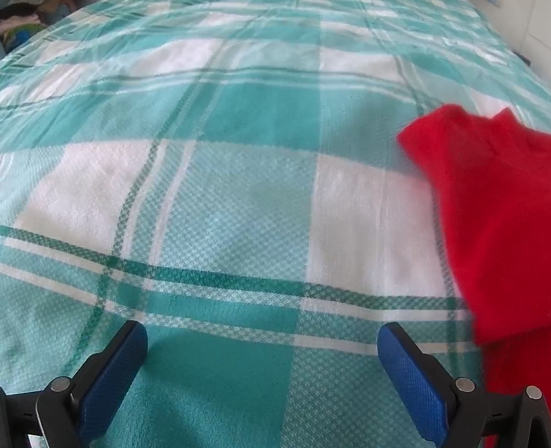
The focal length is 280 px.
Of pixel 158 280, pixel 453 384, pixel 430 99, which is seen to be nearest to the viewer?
pixel 453 384

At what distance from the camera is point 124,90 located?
0.644 feet

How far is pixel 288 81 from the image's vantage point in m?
0.194

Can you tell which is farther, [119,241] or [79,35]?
[79,35]

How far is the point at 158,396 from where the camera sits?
0.082 m

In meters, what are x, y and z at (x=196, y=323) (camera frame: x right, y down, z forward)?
(-0.031, 0.039, 0.104)

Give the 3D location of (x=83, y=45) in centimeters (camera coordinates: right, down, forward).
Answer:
(-31.6, -31.2, 32.7)

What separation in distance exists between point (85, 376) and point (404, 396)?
10.0cm

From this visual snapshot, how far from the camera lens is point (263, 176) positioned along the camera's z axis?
143mm

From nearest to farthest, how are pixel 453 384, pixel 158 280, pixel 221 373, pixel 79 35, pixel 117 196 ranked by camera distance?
pixel 453 384, pixel 221 373, pixel 158 280, pixel 117 196, pixel 79 35

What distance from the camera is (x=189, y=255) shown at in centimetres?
11.9

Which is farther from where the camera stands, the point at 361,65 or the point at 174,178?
the point at 361,65

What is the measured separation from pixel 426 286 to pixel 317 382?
0.072 m

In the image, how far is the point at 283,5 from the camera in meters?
0.438

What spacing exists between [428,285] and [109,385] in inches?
5.48

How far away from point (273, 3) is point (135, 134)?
493mm

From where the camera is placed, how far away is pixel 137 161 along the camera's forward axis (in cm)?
14.6

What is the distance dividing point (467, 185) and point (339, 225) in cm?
8.7

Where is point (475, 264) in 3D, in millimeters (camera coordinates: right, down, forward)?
(101, 18, 117)

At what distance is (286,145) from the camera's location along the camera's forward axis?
15.5cm

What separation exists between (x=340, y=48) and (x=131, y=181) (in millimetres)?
242

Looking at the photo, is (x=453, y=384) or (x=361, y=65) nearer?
(x=453, y=384)

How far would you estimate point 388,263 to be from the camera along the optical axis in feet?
0.417
